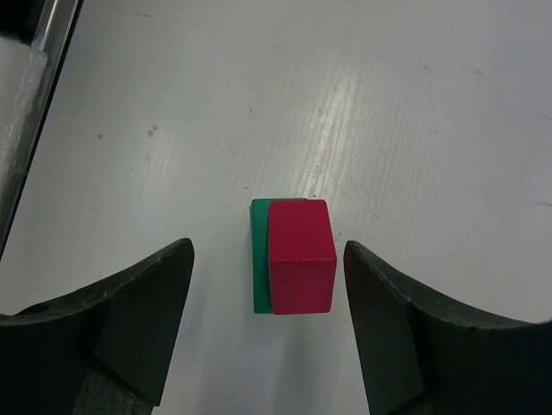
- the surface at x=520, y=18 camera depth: 26.0 cm
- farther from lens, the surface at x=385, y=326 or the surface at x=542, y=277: the surface at x=542, y=277
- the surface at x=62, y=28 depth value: 27.0 cm
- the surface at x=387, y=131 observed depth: 25.8 cm
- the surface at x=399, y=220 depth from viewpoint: 25.4 cm
